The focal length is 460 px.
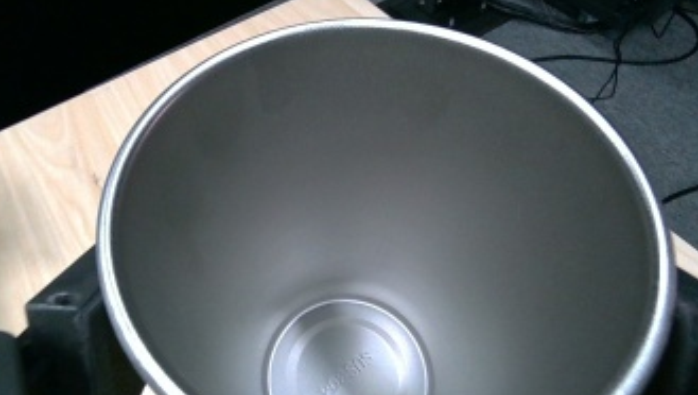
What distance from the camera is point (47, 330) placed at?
0.061 meters

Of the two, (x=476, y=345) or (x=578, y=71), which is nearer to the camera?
(x=476, y=345)

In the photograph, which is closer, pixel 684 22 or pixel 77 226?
pixel 77 226

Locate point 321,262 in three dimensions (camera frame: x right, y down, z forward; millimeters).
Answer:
(-8, 18, 127)

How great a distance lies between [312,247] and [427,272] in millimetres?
31

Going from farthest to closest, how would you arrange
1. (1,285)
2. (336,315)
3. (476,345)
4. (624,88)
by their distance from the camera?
(624,88)
(1,285)
(336,315)
(476,345)

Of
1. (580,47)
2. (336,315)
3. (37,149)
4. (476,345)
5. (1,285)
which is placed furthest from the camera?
(580,47)

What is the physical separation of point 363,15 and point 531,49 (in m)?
1.093

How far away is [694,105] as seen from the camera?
1290 millimetres

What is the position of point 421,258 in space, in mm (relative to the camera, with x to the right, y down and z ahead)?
(18, 16, 121)

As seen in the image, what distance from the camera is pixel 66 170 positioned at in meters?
0.388

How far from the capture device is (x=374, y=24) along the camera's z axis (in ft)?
0.292

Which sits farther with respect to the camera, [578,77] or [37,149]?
[578,77]

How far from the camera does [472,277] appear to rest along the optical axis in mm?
107

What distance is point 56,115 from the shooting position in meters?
0.425

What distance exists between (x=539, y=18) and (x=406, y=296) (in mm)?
1567

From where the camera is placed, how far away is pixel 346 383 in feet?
0.391

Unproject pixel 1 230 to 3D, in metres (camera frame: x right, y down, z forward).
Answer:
(-0.286, 0.027, 0.355)

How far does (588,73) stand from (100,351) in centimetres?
153.0

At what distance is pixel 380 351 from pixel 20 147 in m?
0.427

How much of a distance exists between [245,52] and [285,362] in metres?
0.080

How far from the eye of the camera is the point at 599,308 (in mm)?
77

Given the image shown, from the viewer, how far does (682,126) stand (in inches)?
49.16
